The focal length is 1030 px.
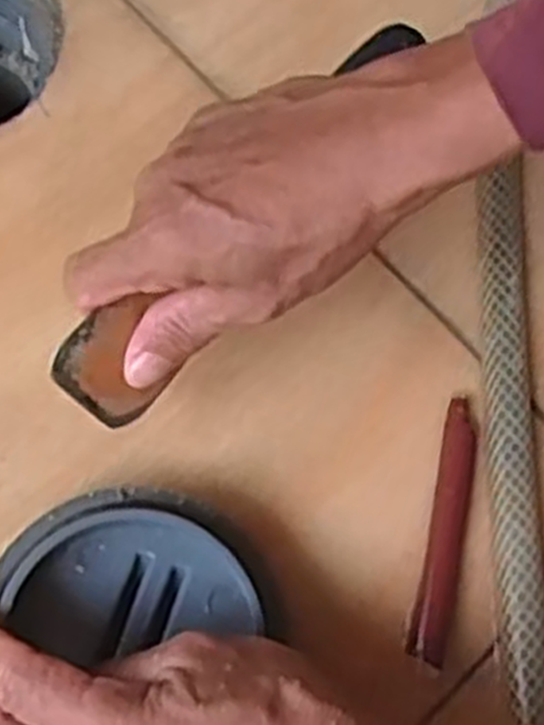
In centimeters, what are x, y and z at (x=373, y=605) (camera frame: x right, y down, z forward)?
(4.3, 10.1, 44.2)

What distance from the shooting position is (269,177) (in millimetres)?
357

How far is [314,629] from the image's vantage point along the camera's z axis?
0.434 m

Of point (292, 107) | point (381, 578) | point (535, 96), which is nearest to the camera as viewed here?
point (535, 96)

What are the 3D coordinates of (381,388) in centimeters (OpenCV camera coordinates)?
(5.1, 1.2, 47.9)

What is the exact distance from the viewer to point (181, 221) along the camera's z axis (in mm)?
365

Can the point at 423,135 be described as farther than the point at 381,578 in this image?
No

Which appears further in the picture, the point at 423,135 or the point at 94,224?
the point at 94,224

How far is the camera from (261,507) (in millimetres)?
454

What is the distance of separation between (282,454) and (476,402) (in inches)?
3.59

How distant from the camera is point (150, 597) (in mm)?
423

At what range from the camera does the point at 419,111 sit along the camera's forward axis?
13.55 inches

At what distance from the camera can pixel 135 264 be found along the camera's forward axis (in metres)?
0.373

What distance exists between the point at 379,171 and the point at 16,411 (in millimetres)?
203

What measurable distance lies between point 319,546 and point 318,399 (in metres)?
0.067

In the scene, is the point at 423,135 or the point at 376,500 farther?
the point at 376,500

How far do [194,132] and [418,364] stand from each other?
16.1 cm

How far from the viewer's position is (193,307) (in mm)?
394

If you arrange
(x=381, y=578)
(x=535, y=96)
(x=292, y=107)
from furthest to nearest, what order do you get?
1. (x=381, y=578)
2. (x=292, y=107)
3. (x=535, y=96)

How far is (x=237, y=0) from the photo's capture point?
0.524 metres

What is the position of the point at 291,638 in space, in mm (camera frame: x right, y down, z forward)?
(8, 112, 429)

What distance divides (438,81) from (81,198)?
0.206m

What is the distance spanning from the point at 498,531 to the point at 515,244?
0.132 m
